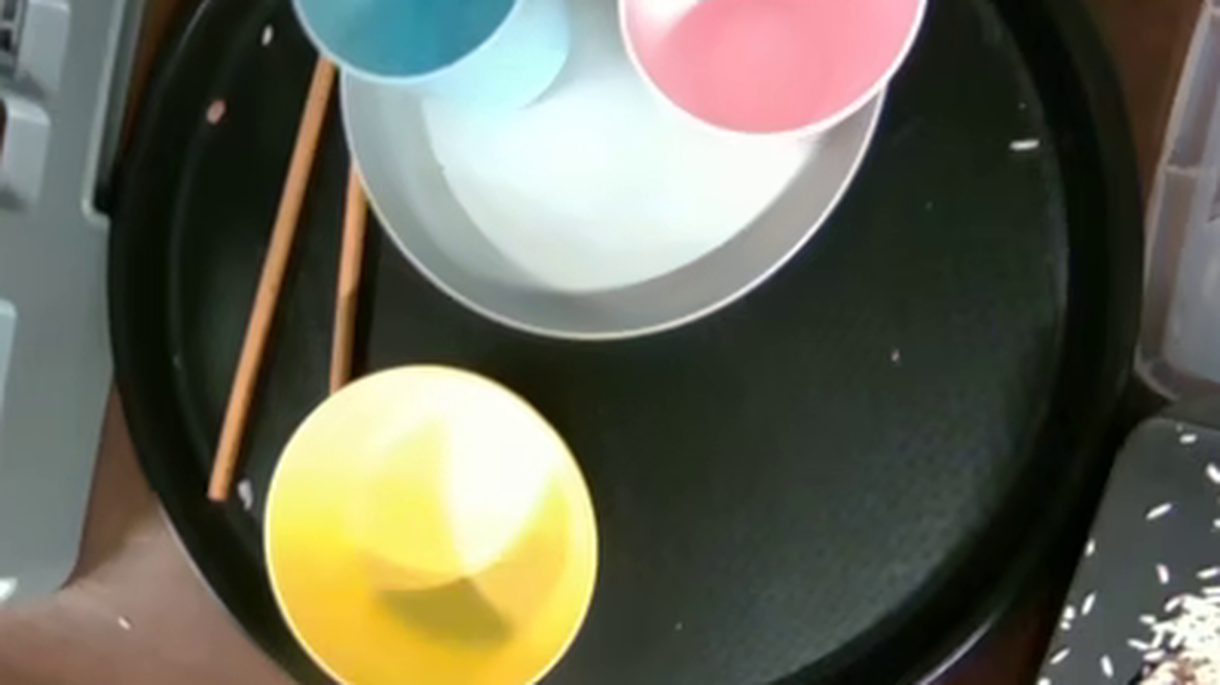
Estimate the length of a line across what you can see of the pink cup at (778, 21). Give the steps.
True size ≈ 7.5 cm
Edges: (622, 21), (918, 21)
Size in the image = 918 - 622 = 296 px
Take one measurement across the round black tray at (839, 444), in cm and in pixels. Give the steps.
True size ≈ 36.3 cm
Edges: (117, 350), (1129, 345)
Size in the image = √((1129 - 117)² + (350 - 345)²) = 1012 px
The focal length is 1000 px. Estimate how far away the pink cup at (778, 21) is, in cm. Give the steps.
Depth = focal length · true size / size in the image = 1000 · 7.5 / 296 = 25.3 cm
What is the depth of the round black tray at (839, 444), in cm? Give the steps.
Depth = focal length · true size / size in the image = 1000 · 36.3 / 1012 = 35.9 cm
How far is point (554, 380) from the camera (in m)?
0.37
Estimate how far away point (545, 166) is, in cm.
36.5
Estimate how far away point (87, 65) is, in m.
0.36
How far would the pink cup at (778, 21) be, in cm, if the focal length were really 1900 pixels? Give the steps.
Depth = focal length · true size / size in the image = 1900 · 7.5 / 296 = 48.1 cm
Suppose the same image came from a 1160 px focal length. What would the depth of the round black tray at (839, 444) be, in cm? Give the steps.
Depth = focal length · true size / size in the image = 1160 · 36.3 / 1012 = 41.6 cm
